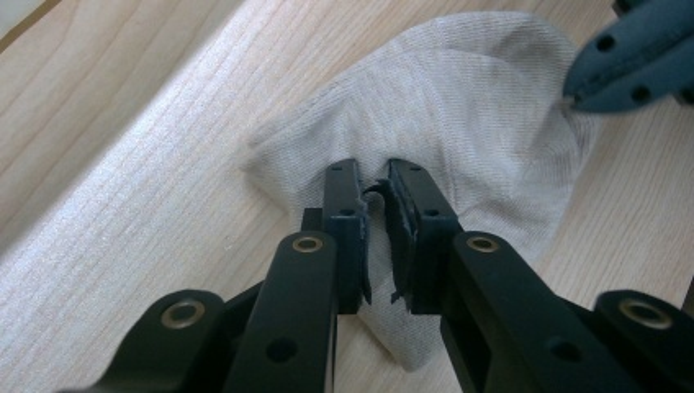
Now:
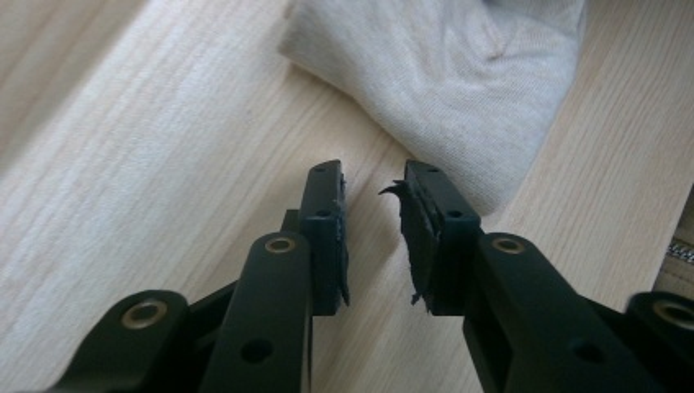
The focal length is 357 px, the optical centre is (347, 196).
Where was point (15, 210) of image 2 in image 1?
out of view
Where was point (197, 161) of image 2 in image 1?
[168, 288]
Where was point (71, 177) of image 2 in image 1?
[33, 305]
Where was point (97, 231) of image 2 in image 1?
[53, 364]
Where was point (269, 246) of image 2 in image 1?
on the gripper
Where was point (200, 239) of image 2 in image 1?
hidden
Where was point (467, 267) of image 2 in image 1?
on the gripper
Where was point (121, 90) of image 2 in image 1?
[98, 213]
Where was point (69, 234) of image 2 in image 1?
[22, 368]
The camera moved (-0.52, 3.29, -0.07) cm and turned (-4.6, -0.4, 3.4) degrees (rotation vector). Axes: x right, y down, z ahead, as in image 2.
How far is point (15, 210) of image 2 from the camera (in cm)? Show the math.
In image 1: out of view, so can't triangulate
Depth by eye ≈ 9.9 cm
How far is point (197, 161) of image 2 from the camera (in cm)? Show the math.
In image 1: (168, 288)
Lens distortion: small
With the camera's turn undone = (168, 288) rotated by (4.6, 0.4, -3.4) degrees = (179, 268)
Shift in y = 268 - 161 = 107 px
Pixels from centre = 268 - 196 = 72 px
Depth = (focal length · move down - pixels from centre · move ahead) / shift = (357 · 3.29 - 72 · (-0.07)) / 107 = (1174.53 - (-5.04)) / 107 = 1179.57 / 107 = 11.0 cm
